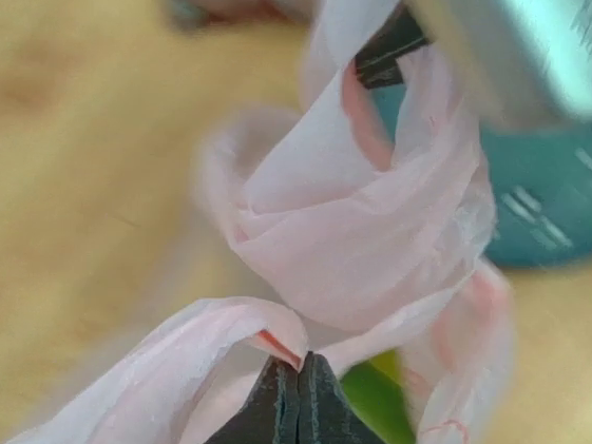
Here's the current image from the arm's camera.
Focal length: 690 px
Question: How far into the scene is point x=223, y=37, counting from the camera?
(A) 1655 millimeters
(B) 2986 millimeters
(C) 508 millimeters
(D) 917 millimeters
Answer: (C) 508 millimeters

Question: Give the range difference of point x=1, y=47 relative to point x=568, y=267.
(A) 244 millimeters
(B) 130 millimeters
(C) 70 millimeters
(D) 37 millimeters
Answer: (C) 70 millimeters

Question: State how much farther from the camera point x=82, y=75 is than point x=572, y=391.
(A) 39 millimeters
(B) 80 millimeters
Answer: (B) 80 millimeters

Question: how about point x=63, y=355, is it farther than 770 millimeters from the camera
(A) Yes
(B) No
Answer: (B) No

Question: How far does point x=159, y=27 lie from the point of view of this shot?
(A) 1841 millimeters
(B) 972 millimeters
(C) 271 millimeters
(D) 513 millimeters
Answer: (D) 513 millimeters

